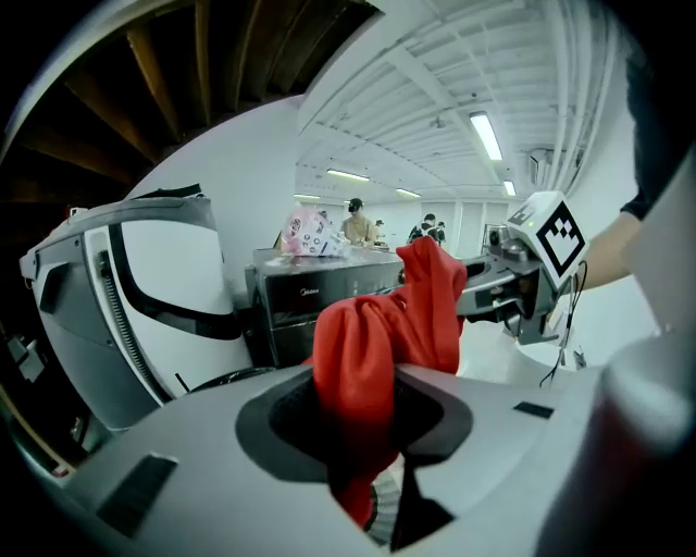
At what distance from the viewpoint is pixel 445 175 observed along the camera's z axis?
10.936ft

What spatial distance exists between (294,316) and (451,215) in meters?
6.087

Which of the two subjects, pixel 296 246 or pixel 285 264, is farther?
pixel 296 246

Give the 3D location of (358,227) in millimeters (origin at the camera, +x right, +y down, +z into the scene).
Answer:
(137, -701, 2096)

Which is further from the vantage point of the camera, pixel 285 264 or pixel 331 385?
pixel 285 264

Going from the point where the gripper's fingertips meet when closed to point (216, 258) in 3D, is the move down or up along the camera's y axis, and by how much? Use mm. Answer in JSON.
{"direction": "up", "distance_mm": 124}

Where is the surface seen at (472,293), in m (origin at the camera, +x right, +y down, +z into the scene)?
(0.117, 0.012, 0.132)

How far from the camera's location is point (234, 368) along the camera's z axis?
0.460 meters

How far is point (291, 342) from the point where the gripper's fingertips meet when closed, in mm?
359

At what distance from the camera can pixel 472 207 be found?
4231 millimetres

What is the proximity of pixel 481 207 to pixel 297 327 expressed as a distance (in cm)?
612.4

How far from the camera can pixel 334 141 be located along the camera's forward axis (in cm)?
244.3

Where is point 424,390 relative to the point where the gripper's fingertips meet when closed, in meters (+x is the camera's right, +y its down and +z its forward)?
(0.030, 0.001, -0.041)

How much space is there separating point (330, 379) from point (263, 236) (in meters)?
1.831

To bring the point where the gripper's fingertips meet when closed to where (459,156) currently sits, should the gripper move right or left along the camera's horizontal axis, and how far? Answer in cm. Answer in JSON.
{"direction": "right", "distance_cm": 209.7}

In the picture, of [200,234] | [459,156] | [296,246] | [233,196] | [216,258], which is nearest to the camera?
[200,234]

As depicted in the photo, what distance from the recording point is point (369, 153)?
2.843 m

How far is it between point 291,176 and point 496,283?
2.021 m

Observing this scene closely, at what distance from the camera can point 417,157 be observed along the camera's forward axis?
2.777 m

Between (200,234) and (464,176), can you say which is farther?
(464,176)

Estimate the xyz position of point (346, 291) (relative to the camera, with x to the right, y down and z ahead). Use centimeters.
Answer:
(-0.5, 2.9, 45.8)

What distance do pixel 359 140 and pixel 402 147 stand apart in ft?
2.739

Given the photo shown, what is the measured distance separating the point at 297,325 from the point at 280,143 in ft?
6.320

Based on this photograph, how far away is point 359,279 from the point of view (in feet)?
1.556

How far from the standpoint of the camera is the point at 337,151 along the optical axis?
2.845m

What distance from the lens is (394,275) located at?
1.854 feet

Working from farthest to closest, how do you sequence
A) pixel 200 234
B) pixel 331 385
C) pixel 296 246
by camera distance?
1. pixel 296 246
2. pixel 200 234
3. pixel 331 385
